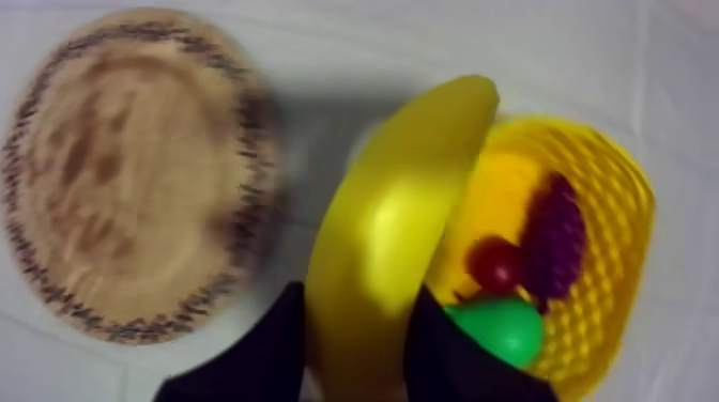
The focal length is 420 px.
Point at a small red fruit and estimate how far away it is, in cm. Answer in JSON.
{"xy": [494, 262], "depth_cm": 32.2}
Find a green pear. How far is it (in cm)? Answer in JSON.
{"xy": [500, 327], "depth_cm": 30.6}
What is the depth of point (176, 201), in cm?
32.3
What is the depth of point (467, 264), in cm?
34.5
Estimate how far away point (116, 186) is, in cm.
31.8
